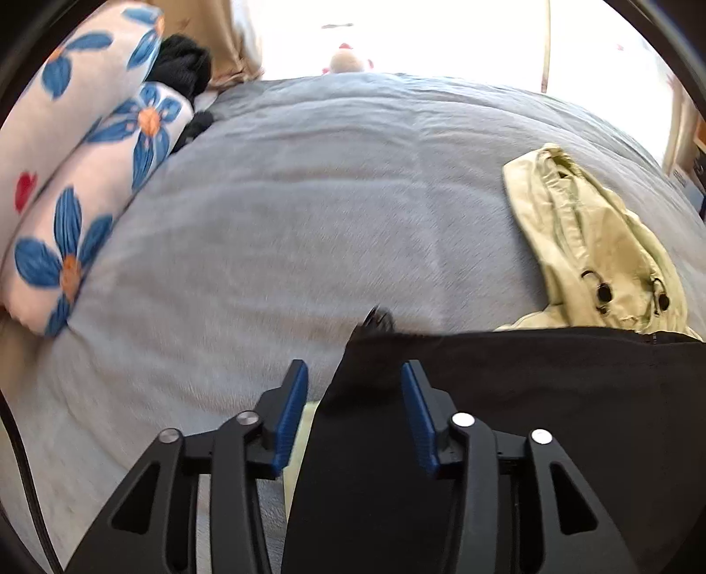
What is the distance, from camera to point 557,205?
19.7 centimetres

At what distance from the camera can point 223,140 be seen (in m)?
0.385

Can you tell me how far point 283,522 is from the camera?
0.375 ft

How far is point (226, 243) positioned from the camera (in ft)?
0.790

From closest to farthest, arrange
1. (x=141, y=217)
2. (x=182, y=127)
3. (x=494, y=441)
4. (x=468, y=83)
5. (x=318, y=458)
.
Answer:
(x=494, y=441) < (x=318, y=458) < (x=141, y=217) < (x=182, y=127) < (x=468, y=83)

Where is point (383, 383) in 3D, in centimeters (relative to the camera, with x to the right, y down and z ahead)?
(1.8, 4.8, 14.8)

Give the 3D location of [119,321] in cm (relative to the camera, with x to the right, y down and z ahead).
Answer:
(-24.1, 2.4, 20.5)

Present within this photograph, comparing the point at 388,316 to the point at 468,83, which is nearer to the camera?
the point at 388,316

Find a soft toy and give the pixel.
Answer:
[347,60]

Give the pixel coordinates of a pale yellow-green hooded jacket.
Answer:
(591, 247)

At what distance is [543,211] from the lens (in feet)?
0.665

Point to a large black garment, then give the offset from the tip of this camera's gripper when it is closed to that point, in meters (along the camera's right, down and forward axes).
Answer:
(551, 397), offset (0.120, 0.024, -0.009)

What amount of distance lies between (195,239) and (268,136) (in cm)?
22.1

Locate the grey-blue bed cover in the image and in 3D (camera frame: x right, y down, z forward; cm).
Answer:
[308,212], at (-4.1, -8.3, 25.0)

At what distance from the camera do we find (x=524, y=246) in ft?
0.670

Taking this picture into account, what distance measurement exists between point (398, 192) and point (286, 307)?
159mm

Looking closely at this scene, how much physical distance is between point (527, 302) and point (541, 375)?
0.067 m

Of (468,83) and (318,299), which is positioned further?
(468,83)

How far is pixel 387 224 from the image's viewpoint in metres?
0.232

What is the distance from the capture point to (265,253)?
0.227 metres

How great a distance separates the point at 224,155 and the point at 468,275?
383mm
